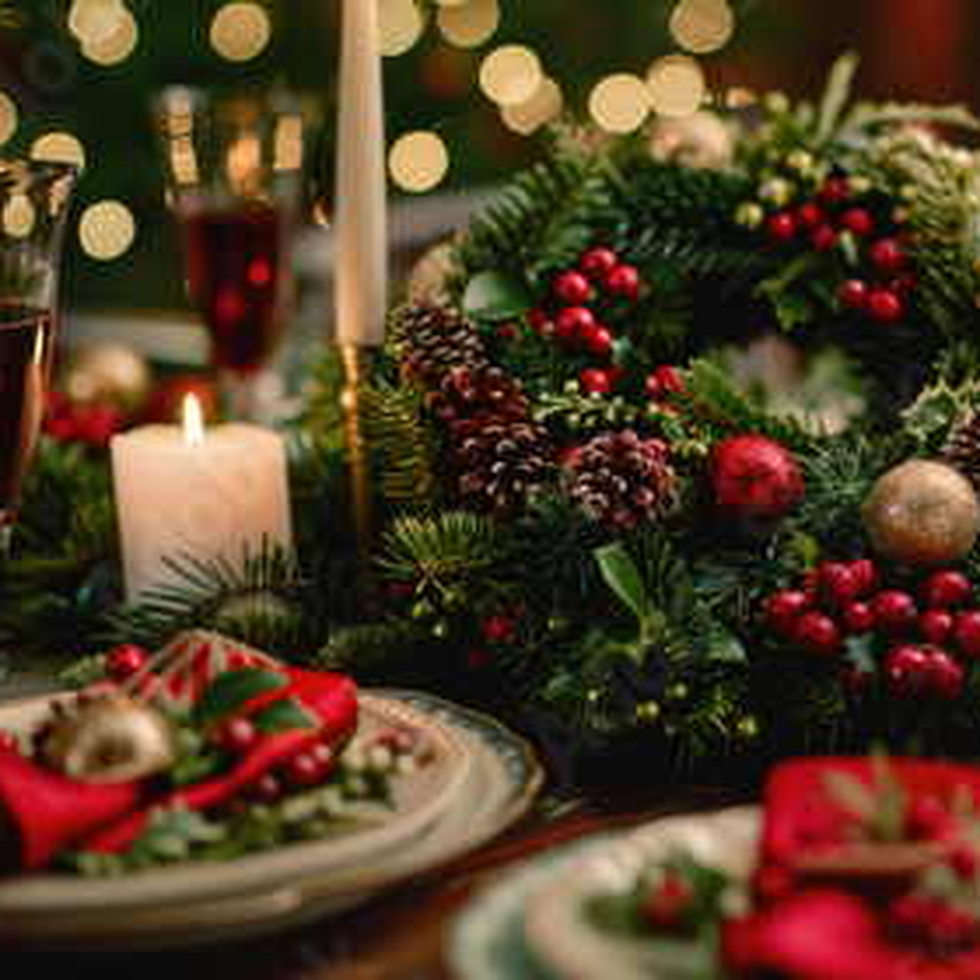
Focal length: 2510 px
[INFO] farther item, the red ornament ball near <750, 484> vs the small gold bell ornament: the red ornament ball
[INFO] line length the red ornament ball near <750, 484> to the small gold bell ornament near <110, 740>: 25.7 cm
[INFO] the spot at pixel <673, 285> camera range: 104.1 cm
[INFO] the spot at pixel <621, 456> observed depth: 90.3 cm
[INFO] the spot at pixel <901, 813> camera depth: 73.8 cm
